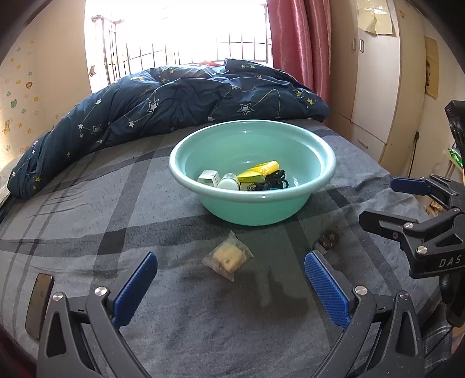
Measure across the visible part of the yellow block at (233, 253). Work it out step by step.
True size ≈ 5.1 cm
Edges: (215, 271), (244, 244)
Size in the image = √((244 - 215)² + (271 - 244)²) = 40 px
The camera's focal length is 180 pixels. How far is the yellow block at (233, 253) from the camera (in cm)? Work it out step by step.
Distance = focal length · true size / size in the image = 180 · 5.1 / 40 = 22.9 cm
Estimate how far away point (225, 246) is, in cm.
22.4
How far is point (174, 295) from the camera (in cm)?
18.9
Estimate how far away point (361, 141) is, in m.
0.919
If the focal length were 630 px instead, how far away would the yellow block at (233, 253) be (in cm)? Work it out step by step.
Distance = focal length · true size / size in the image = 630 · 5.1 / 40 = 80.3 cm
